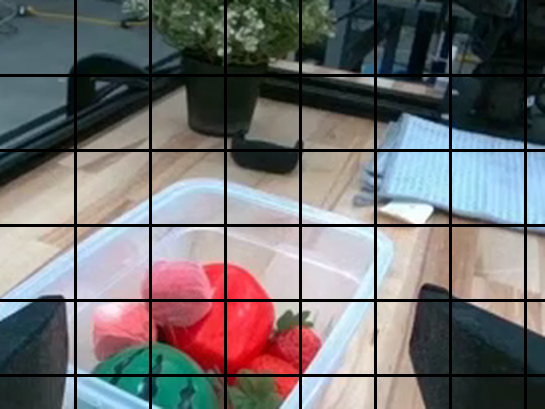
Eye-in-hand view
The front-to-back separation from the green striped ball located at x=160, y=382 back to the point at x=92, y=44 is 391.7 cm.
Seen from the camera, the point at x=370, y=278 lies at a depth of 29.8 cm.
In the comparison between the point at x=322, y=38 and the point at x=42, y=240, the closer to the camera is the point at x=42, y=240.
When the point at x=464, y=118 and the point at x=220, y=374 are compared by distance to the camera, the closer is the point at x=220, y=374.
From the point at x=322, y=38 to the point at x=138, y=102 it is 21.4 cm.
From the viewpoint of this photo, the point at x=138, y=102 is 69.4 cm away.
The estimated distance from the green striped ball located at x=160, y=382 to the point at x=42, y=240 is 22.4 cm.
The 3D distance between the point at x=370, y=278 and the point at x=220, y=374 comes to 7.9 cm.
